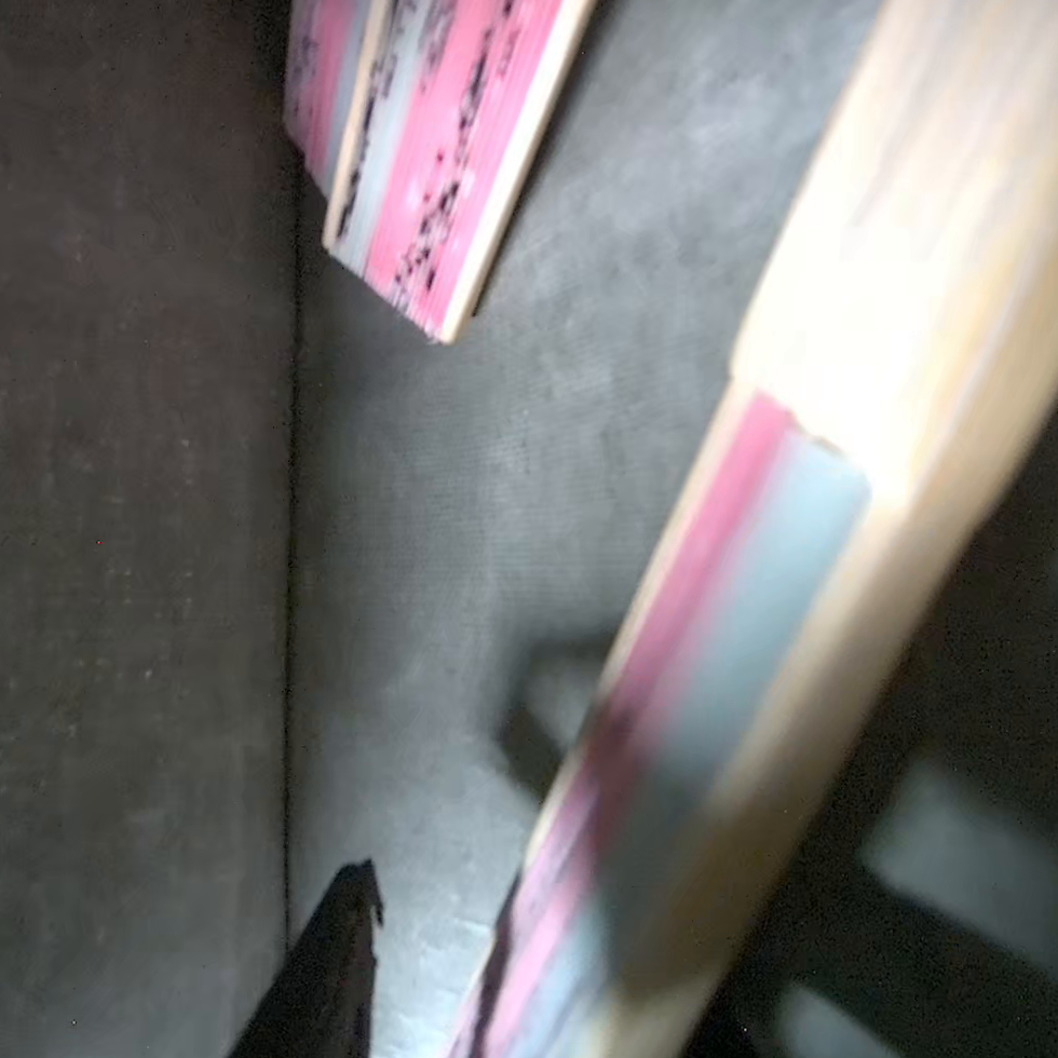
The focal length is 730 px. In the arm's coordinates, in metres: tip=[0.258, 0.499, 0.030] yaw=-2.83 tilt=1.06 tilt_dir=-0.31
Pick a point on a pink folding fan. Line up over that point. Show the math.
Pink folding fan: pixel (862, 297)
Spot straight below the gripper: (552, 883)
Error right in the image ≈ 0.053 m
Error up in the image ≈ 0.062 m
Image right, in the arm's axes = (cos(yaw), sin(yaw)) = (cos(-2.83), sin(-2.83)) = (-0.952, -0.307)
Image up, in the arm's axes = (-sin(yaw), cos(yaw)) = (0.307, -0.952)
Move = error right · image right + error up · image up = 0.053 · (-0.952, -0.307) + 0.062 · (0.307, -0.952) = (-0.031, -0.075) m
Goal = tip + move = (0.258, 0.499) + (-0.031, -0.075) = (0.227, 0.424) m
Length of the move = √((-0.031)² + (-0.075)²) = 0.081 m
Lined up already (within 0.02 m)? 0.081 ≥ 0.02, so no
